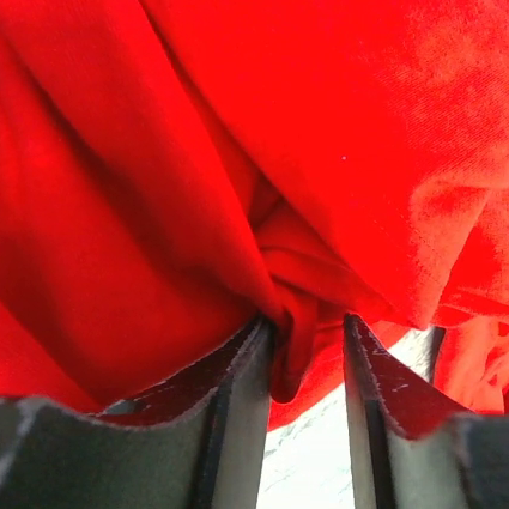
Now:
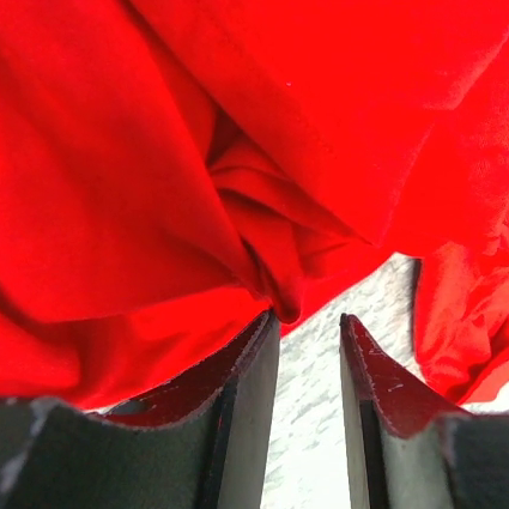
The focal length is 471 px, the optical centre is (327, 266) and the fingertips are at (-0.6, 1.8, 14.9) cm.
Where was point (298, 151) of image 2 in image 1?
[344, 224]
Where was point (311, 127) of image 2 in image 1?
[359, 200]
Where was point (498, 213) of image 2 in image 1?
out of view
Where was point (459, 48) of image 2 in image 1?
out of view
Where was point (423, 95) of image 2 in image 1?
[479, 174]
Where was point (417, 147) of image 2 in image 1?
[470, 224]
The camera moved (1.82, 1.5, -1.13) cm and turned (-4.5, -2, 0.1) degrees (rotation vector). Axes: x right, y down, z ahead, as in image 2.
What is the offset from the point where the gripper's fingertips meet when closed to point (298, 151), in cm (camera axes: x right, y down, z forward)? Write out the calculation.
Match in image 1: (344, 224)
Lens distortion: small
Without the rotation = (344, 224) rotated by (4.5, 2, -0.1) degrees = (361, 186)
Parallax in x = 361 − 298 = 63 px
Pixels from centre = 361 − 327 = 34 px
Depth = (focal length × move right − pixels from centre × move ahead) ÷ parallax = (471 × 1.82 − 34 × (-1.13)) ÷ 63 = (857.22 − (-38.42)) ÷ 63 = 895.64 ÷ 63 = 14.2 cm
Right of the camera = (x − centre x) × depth ÷ focal length = (298 − 327) × 14.2 ÷ 471 = -0.9 cm
Down from the camera = (y − centre y) × depth ÷ focal length = (151 − 266) × 14.2 ÷ 471 = -3.5 cm
Offset = (right, down, depth) − fingertips = (-0.9, -3.5, 14.2) − (-0.6, 1.8, 14.9) = (-0.3, -5.3, -0.7) cm
Between the fingers? no
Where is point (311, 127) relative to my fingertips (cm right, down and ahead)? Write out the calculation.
Match in image 1: (359, 200)
Lens distortion: small
Without the rotation = (359, 200) rotated by (4.5, 2, -0.1) degrees = (376, 161)
Parallax in x = 376 − 311 = 65 px
Pixels from centre = 376 − 327 = 49 px
Depth = (focal length × move right − pixels from centre × move ahead) ÷ parallax = (471 × 1.82 − 49 × (-1.13)) ÷ 65 = (857.22 − (-55.37)) ÷ 65 = 912.59 ÷ 65 = 14.0 cm
Right of the camera = (x − centre x) × depth ÷ focal length = (311 − 327) × 14.0 ÷ 471 = -0.5 cm
Down from the camera = (y − centre y) × depth ÷ focal length = (127 − 266) × 14.0 ÷ 471 = -4.1 cm
Offset = (right, down, depth) − fingertips = (-0.5, -4.1, 14.0) − (-0.6, 1.8, 14.9) = (0.1, -5.9, -0.9) cm
Between the fingers? no
